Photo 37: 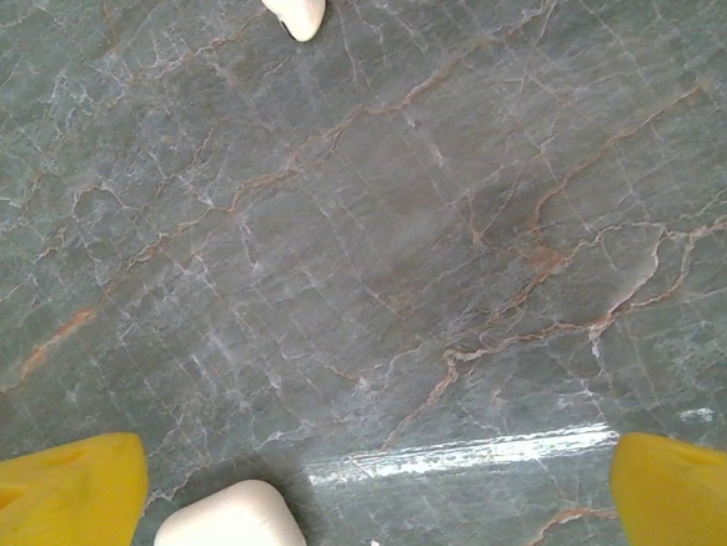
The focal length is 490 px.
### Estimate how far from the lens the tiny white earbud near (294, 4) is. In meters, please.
roughly 0.16 m

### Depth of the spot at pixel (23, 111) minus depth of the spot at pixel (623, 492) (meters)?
roughly 0.12 m

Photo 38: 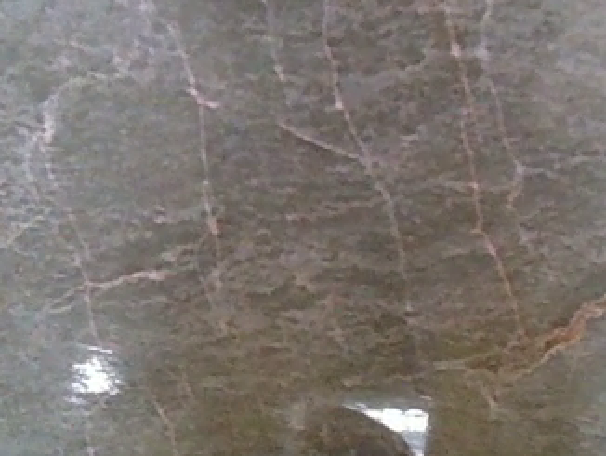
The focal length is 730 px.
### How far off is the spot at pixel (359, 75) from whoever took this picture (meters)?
roughly 0.07 m

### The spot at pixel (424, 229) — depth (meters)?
roughly 0.08 m

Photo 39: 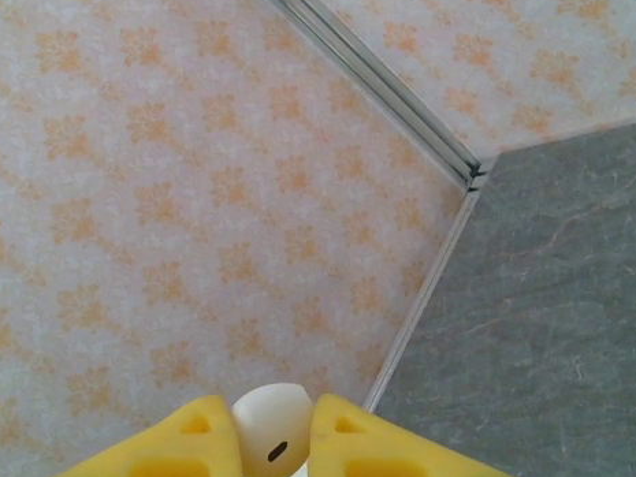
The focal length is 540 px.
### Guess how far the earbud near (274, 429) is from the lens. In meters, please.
roughly 0.09 m

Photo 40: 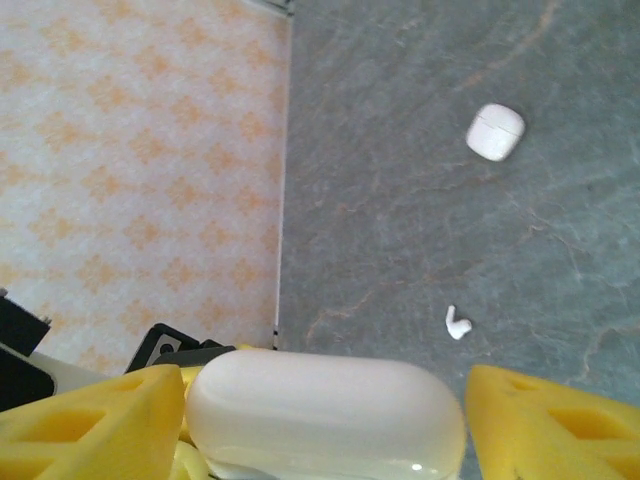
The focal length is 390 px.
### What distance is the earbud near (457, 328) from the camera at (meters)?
roughly 0.38 m

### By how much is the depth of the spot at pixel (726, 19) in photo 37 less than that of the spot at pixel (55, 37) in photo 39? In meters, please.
0.43 m

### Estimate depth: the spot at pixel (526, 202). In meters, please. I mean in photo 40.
roughly 0.34 m

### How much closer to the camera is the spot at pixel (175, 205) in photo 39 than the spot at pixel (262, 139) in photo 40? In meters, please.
0.14 m

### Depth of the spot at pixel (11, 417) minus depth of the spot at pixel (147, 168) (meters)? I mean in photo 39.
roughly -0.08 m

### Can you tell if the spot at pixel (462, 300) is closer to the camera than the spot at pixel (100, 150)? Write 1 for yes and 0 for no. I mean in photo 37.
1

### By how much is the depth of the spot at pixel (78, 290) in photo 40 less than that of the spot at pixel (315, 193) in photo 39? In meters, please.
0.13 m

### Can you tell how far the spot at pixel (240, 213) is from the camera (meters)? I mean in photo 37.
roughly 0.19 m

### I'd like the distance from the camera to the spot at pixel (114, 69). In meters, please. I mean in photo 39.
roughly 0.60 m

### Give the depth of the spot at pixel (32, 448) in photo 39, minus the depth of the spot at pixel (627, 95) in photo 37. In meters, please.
0.40 m

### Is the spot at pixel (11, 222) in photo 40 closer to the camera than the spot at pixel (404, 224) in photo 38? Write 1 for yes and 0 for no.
0

